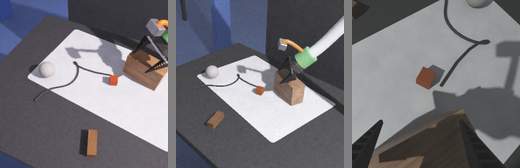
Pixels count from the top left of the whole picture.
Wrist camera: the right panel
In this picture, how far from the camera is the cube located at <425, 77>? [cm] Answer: 19.6 cm
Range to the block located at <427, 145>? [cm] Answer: 11.6 cm
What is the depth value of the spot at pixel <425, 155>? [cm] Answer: 11.3 cm
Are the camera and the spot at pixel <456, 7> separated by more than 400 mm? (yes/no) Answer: no
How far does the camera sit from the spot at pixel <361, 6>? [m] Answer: 0.247 m
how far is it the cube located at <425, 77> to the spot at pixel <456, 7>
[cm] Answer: 20.6 cm
